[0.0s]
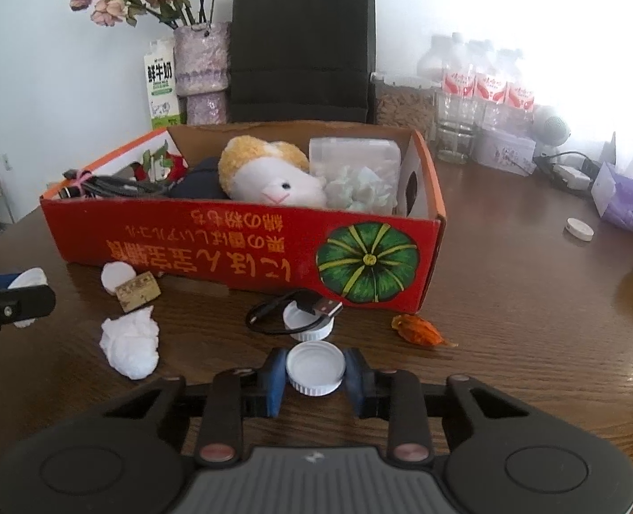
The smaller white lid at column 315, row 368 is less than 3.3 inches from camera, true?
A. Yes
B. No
B
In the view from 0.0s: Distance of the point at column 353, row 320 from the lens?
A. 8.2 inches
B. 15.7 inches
A
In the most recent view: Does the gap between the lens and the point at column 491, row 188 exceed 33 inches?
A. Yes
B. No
B
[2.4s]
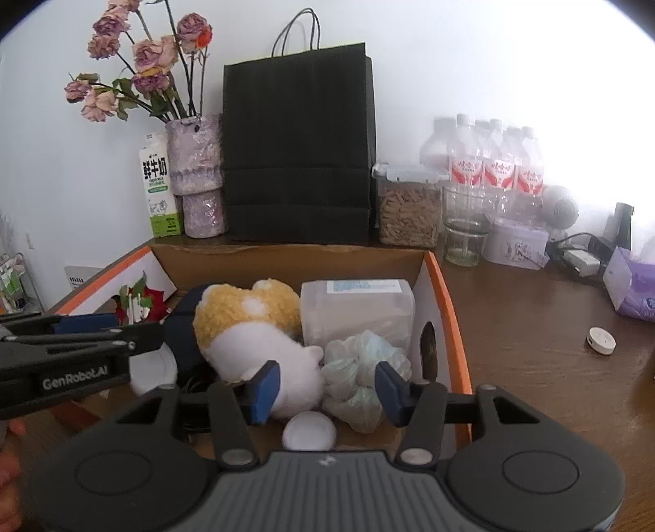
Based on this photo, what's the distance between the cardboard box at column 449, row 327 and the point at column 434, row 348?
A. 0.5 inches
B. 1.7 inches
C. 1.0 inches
C
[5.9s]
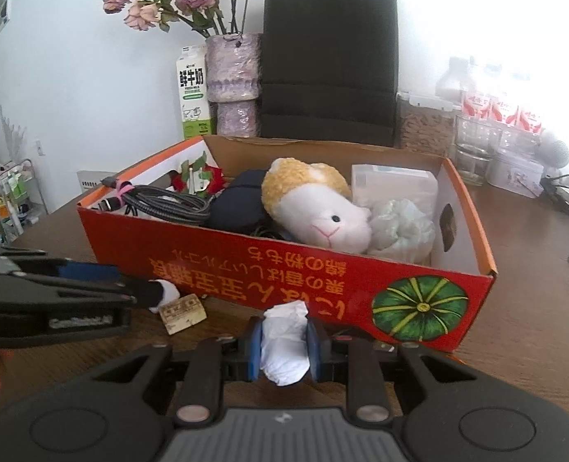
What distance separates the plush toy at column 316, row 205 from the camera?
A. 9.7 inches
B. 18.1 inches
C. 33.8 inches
A
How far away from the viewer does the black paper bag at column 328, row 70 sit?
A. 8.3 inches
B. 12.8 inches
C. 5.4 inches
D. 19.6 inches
D
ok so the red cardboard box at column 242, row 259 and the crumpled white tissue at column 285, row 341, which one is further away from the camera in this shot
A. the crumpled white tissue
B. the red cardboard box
B
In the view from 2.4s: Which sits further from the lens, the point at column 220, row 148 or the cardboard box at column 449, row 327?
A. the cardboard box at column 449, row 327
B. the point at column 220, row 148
B
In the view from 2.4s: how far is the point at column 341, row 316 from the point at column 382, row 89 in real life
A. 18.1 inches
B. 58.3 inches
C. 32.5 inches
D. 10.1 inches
A
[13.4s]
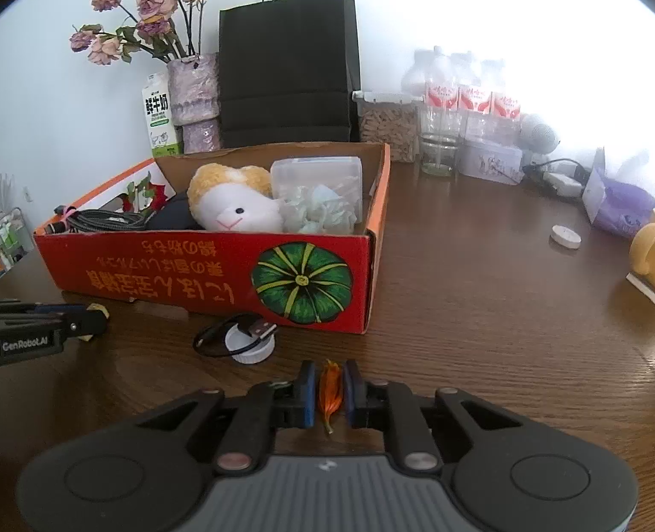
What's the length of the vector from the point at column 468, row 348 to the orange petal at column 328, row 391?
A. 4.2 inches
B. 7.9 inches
A
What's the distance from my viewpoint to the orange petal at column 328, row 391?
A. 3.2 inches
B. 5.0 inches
B
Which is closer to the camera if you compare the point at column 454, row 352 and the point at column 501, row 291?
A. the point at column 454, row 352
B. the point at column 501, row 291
A
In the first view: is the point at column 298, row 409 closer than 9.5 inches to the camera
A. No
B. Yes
B
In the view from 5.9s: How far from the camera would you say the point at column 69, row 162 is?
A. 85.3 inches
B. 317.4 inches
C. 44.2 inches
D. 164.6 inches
C
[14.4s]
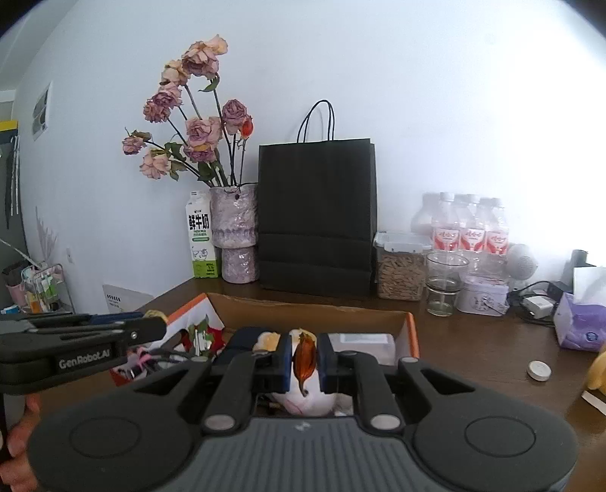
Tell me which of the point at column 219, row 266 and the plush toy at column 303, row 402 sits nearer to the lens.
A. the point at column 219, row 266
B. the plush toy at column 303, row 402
B
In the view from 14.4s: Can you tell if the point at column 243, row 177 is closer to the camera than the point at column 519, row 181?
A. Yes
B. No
B
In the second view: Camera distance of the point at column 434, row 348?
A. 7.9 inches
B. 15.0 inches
A
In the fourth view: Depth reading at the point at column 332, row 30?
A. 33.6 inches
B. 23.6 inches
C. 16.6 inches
C
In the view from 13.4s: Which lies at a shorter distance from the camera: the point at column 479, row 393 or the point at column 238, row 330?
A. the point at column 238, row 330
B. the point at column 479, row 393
B
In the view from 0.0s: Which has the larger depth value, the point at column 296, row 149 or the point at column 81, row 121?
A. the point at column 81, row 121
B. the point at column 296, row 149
A
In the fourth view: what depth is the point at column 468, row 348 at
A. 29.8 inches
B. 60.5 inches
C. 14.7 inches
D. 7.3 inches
D
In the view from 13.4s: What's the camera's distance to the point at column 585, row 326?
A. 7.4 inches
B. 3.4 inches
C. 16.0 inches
A
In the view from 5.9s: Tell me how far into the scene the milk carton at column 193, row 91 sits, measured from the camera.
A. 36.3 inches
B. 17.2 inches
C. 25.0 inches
C
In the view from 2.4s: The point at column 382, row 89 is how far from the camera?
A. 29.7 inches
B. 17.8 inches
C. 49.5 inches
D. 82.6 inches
B
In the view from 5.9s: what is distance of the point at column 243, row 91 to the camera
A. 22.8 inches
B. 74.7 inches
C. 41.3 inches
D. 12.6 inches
A
